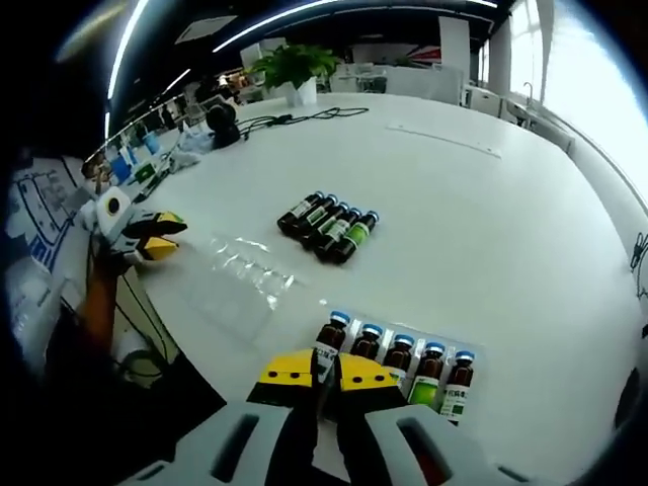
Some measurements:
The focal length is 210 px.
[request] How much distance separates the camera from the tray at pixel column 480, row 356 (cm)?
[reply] Approx. 12.6 cm
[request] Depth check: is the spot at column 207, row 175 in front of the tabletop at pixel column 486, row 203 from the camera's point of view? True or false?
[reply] False
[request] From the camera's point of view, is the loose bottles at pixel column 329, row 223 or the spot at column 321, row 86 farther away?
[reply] The spot at column 321, row 86
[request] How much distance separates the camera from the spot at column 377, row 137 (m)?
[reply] Approx. 0.417 m
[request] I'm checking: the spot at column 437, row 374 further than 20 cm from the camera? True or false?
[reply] False
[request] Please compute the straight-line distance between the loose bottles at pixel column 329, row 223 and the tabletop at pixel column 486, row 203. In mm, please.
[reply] Approx. 226 mm
